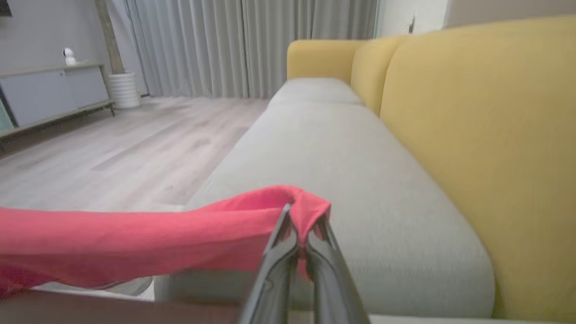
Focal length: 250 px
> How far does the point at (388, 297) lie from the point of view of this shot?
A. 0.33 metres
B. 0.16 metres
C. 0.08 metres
A
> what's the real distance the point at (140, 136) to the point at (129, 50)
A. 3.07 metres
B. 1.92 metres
B
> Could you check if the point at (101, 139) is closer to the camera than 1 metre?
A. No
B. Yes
A
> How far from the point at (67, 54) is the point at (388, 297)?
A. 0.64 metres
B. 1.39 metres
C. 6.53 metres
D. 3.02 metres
D
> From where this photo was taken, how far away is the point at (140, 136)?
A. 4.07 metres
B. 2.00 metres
B
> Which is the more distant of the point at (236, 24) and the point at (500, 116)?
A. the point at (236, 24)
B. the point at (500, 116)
A
